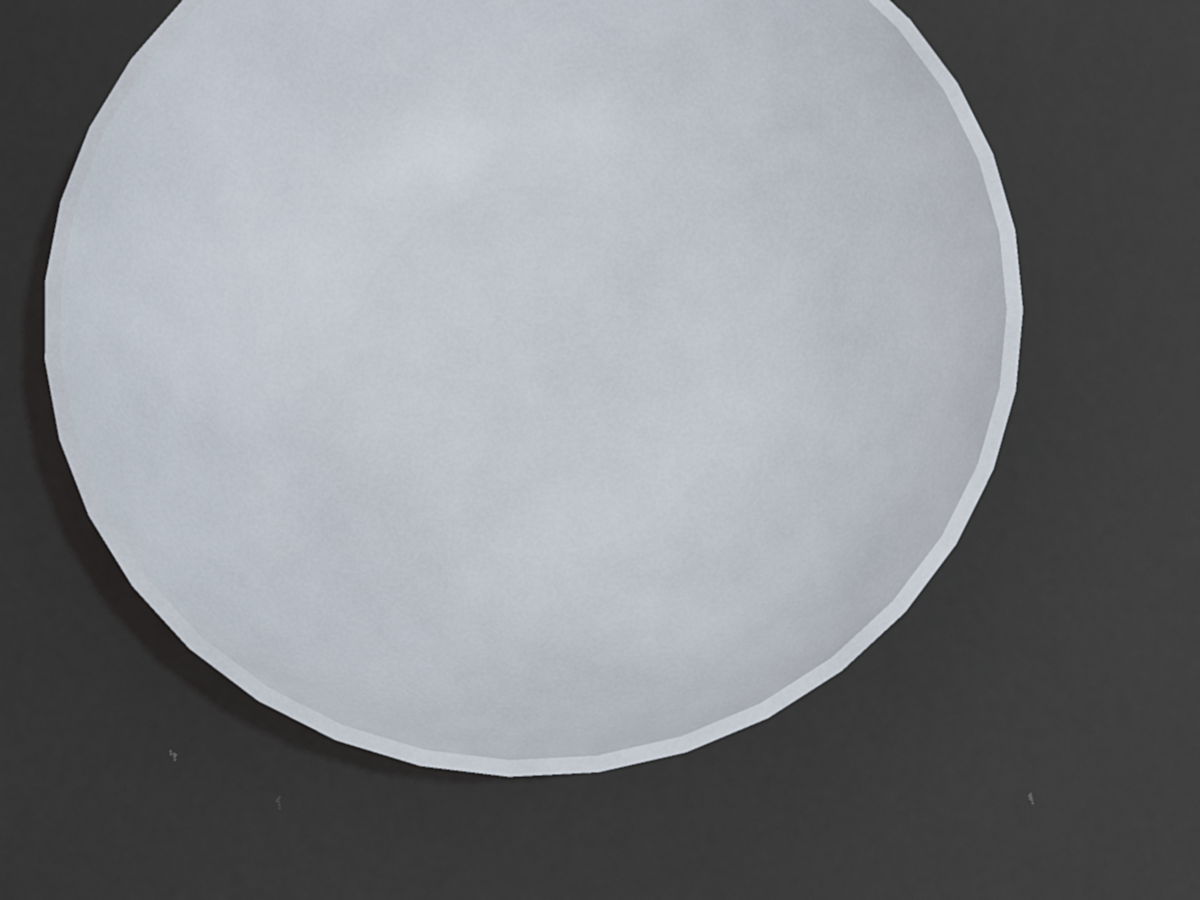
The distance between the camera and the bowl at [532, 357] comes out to 626 mm.
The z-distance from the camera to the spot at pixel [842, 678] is 609 mm.
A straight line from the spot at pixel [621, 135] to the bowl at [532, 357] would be 51 mm long.
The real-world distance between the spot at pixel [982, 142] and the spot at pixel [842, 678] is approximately 109 mm.
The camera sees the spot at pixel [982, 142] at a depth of 594 mm.
